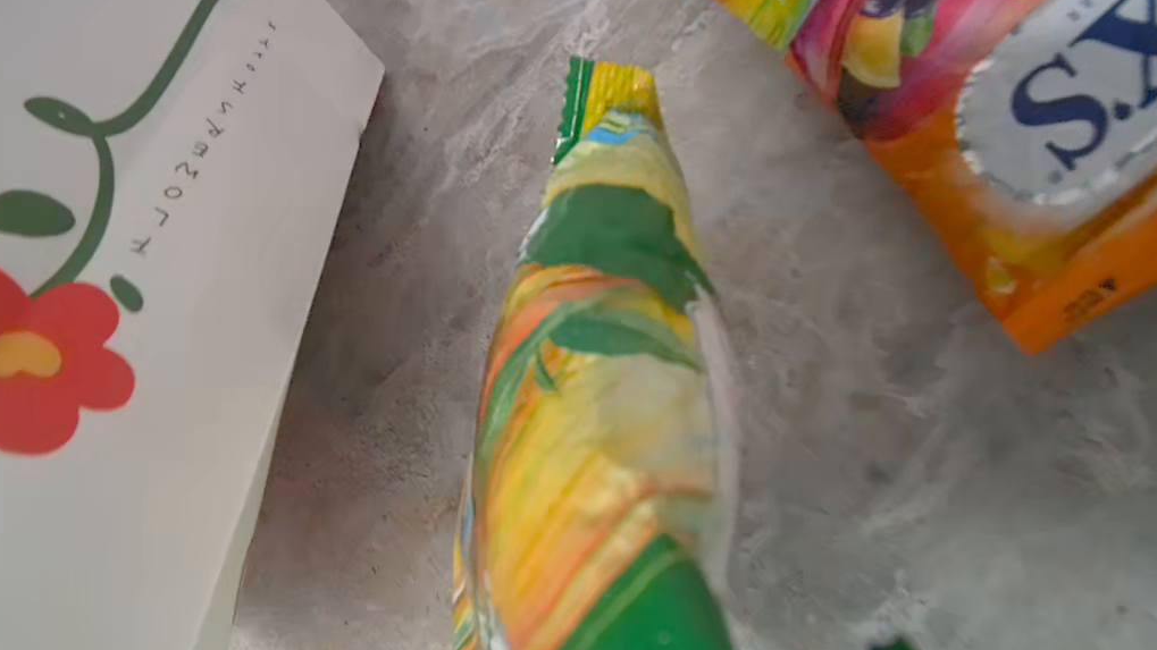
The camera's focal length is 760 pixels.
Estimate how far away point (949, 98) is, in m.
0.167
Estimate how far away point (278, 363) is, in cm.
21.4
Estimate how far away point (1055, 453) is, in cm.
17.2
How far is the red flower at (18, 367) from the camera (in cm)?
16.0
